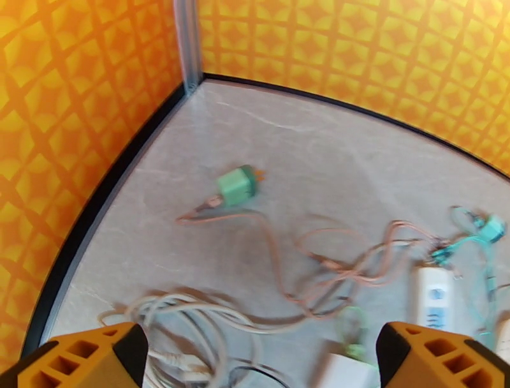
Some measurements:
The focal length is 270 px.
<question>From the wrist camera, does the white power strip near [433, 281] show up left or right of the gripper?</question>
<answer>right</answer>
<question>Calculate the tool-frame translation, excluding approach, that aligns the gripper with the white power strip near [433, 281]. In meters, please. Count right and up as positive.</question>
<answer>(0.21, -0.12)</answer>
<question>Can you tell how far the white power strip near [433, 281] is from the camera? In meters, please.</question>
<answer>0.26</answer>
